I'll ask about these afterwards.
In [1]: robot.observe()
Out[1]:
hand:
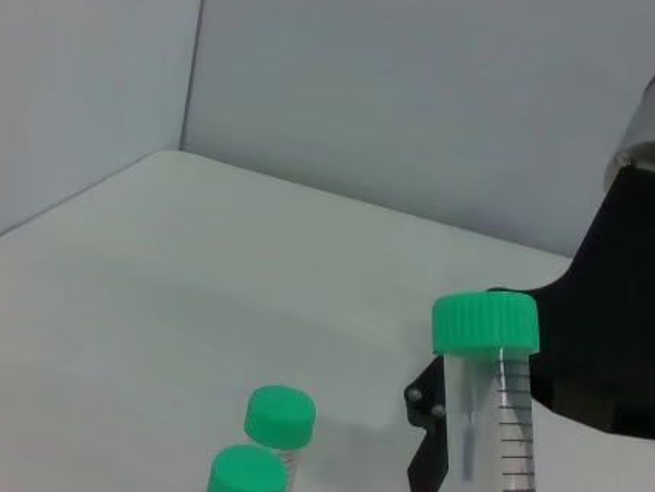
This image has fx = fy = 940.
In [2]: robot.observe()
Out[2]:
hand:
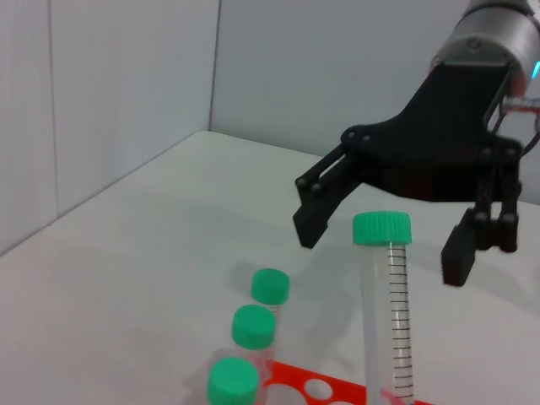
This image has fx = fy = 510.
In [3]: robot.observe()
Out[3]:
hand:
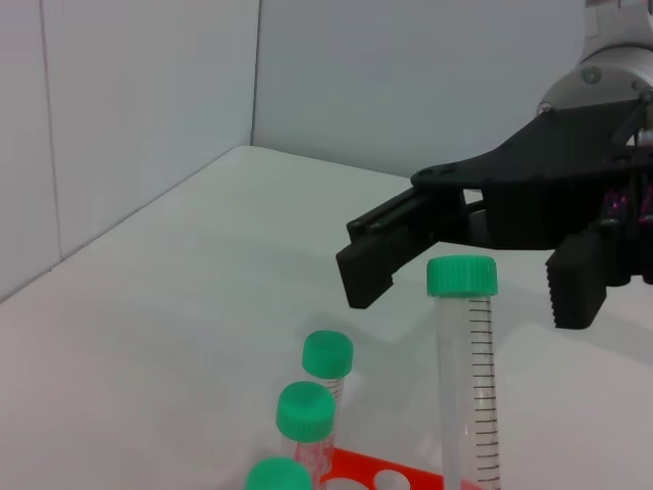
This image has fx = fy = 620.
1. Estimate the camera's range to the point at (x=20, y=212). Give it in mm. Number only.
445
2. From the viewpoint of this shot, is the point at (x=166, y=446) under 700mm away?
Yep.
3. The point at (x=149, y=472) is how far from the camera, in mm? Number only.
333
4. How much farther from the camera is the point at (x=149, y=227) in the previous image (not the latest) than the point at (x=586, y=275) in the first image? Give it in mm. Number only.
194
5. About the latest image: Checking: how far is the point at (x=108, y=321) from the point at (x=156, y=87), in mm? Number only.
237
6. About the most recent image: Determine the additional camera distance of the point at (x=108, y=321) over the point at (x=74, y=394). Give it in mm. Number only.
66
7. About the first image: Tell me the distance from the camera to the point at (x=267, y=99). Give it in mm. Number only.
822
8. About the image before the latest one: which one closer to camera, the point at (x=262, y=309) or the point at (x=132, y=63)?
point at (x=262, y=309)
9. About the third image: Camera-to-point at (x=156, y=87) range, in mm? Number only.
571
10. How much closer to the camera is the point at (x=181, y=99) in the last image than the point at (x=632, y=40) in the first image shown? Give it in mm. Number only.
121
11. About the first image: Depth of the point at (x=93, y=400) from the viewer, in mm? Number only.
463
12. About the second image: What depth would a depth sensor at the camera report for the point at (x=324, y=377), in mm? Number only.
306
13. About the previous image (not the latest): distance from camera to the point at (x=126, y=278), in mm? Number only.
453
